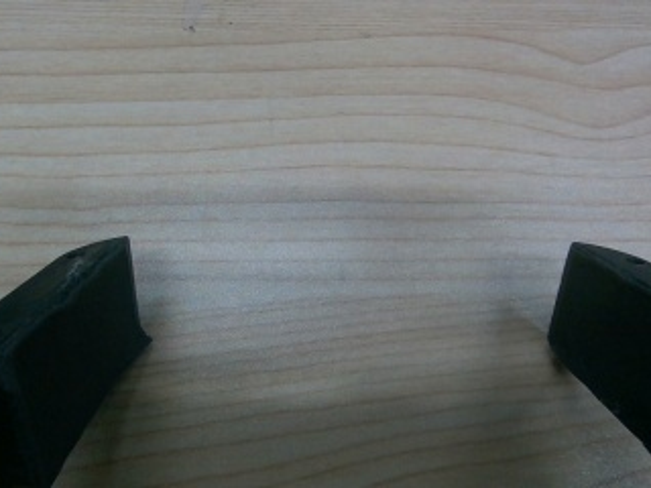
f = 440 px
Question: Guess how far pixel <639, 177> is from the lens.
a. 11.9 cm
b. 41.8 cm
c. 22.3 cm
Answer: a

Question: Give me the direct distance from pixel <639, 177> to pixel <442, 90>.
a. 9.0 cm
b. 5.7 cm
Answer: b

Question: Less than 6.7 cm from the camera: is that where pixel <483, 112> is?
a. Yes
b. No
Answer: b

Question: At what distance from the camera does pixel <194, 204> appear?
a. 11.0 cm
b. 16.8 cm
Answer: a

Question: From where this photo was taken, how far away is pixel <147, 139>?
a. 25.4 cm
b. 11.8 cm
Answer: b

